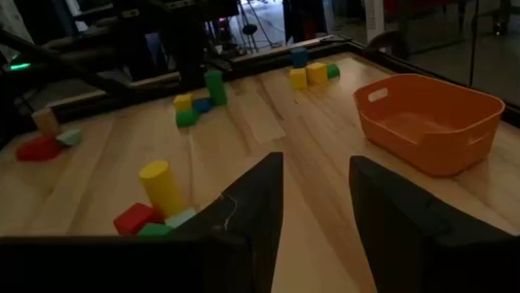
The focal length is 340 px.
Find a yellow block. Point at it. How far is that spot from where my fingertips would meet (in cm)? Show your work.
Where the fingertips would meet: pixel (321, 168), depth ≈ 10.9 cm
Yellow block: pixel (156, 176), depth ≈ 32.4 cm
Ahead = object depth − fingertip depth = 32.4 − 10.9 = 21.5 cm
Right of the fingertips ≈ -14.0 cm
Down from the fingertips ≈ 4.5 cm
Straight-line distance = √(ahead² + right² + down²) = √(21.5² + (-14.0)² + 4.5²) = 26.0 cm
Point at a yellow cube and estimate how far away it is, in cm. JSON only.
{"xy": [317, 70], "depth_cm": 63.9}
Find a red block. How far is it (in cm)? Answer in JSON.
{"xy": [140, 215], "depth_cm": 31.9}
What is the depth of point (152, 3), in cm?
49.0
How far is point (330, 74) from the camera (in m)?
0.658
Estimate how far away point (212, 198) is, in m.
0.376
